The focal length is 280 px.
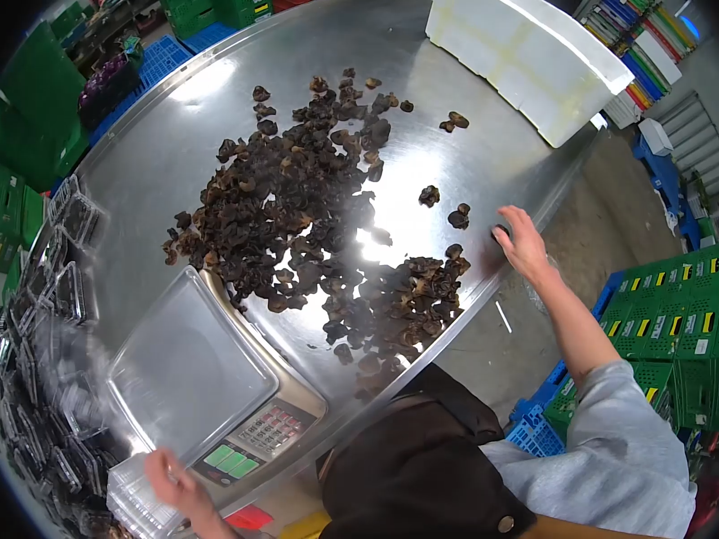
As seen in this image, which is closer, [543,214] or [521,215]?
[521,215]

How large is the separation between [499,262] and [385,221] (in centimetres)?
27.2

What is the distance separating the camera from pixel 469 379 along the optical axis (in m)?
1.41

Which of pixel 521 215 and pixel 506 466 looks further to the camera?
pixel 521 215

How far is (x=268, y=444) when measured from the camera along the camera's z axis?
0.41 metres

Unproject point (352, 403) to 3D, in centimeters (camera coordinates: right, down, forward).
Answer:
(-1.6, 25.2, 47.8)

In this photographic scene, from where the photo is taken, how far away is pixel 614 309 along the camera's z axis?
1.38m

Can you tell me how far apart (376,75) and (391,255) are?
20.37 inches

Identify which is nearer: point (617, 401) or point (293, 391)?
point (617, 401)

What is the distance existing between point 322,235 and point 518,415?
5.181ft

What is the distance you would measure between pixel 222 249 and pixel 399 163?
1.335 ft

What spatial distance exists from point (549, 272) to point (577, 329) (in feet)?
0.37

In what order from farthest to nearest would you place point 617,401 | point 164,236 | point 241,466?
1. point 164,236
2. point 241,466
3. point 617,401

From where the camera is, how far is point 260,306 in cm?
50.6

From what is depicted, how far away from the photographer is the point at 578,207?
1854 mm

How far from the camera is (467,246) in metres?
0.54

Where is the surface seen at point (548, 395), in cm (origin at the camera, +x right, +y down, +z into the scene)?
(116.1, 78.7, 129.0)

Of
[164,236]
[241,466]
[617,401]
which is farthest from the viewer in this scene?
[164,236]

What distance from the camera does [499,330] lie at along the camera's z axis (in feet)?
4.66

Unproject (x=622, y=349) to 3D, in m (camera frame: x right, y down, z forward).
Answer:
(1.492, 0.458, 0.985)

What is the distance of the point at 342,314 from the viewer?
49.2 centimetres

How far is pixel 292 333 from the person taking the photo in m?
0.49

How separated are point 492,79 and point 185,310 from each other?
988 millimetres
